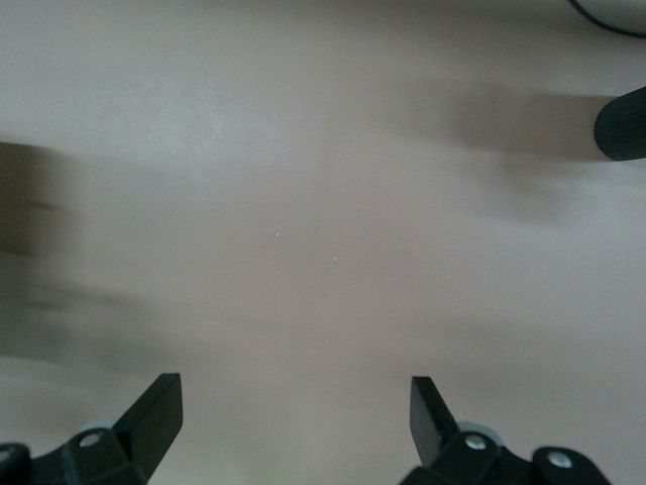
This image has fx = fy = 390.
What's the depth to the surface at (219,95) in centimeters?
The surface at (219,95) sits about 60.2 cm away.
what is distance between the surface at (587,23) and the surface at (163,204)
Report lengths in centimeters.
It's about 69.8 cm.
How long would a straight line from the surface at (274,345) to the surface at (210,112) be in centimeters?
Best guess: 38.4 cm.
